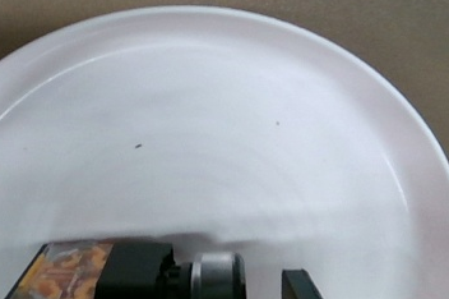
The plate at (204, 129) lies roughly 5.5 cm from the fingertips.
